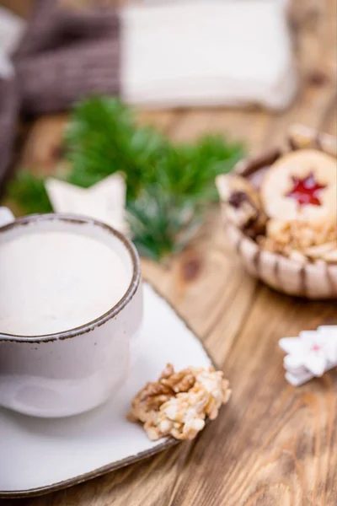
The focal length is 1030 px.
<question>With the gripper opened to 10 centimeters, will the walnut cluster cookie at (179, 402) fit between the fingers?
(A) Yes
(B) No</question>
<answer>(A) Yes</answer>
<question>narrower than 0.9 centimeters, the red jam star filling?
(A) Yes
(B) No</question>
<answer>(B) No</answer>
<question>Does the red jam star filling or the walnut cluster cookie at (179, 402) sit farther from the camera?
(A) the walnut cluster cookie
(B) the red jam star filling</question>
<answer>(B) the red jam star filling</answer>
